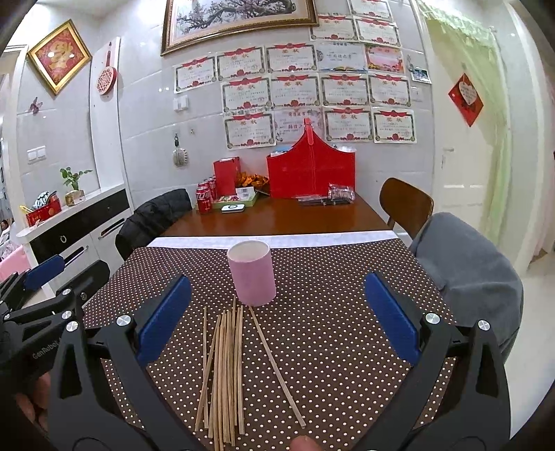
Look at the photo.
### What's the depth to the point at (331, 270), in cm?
Approx. 47.3 cm

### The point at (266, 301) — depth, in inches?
Approx. 15.5 in

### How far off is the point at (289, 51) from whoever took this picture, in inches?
Approx. 35.9 in

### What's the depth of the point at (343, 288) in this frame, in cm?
Approx. 40.6 cm

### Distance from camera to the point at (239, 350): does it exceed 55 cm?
Nope

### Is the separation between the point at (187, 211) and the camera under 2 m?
Yep

